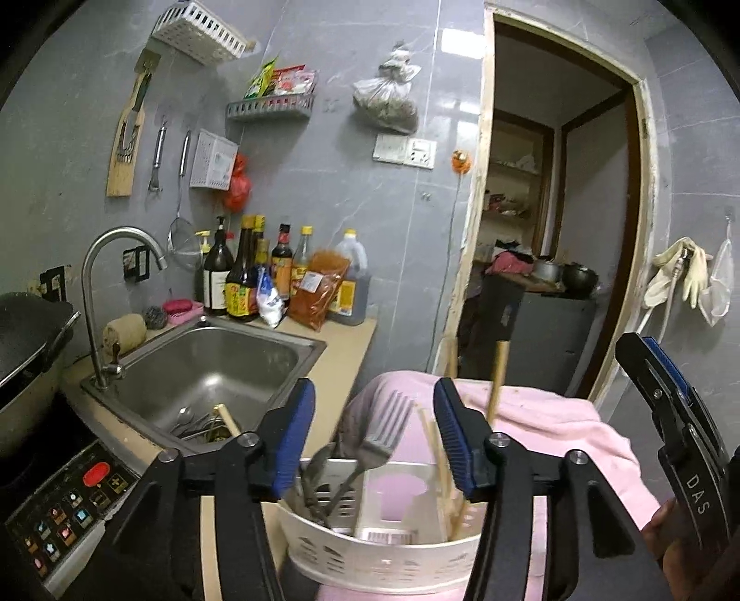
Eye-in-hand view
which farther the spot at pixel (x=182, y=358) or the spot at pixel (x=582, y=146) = spot at pixel (x=582, y=146)
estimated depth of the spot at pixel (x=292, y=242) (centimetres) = 82
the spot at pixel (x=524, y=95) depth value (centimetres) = 142
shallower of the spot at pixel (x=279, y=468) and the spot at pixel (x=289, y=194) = spot at pixel (x=279, y=468)
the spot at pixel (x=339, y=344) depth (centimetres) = 66
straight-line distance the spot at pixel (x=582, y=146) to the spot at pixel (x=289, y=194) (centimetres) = 181
